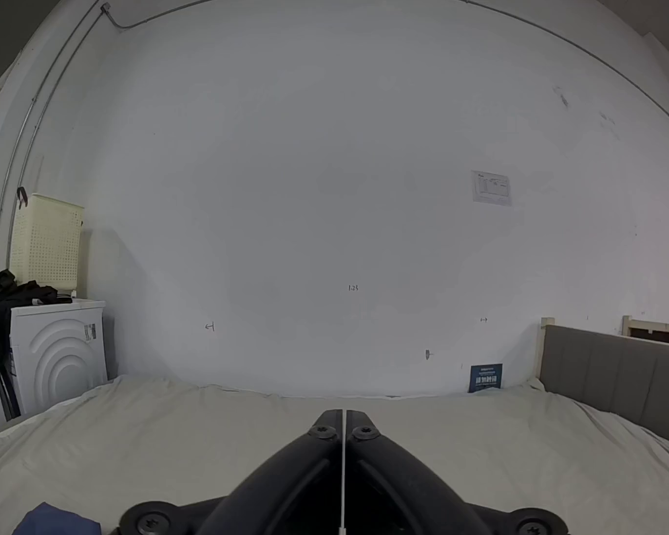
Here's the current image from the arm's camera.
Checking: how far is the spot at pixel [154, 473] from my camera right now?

431 mm

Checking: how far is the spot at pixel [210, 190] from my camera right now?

1223 mm

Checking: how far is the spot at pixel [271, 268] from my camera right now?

1183 mm

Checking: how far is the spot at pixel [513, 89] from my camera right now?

1231 mm

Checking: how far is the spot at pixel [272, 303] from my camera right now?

1169 mm

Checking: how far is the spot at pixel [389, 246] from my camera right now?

1176 mm

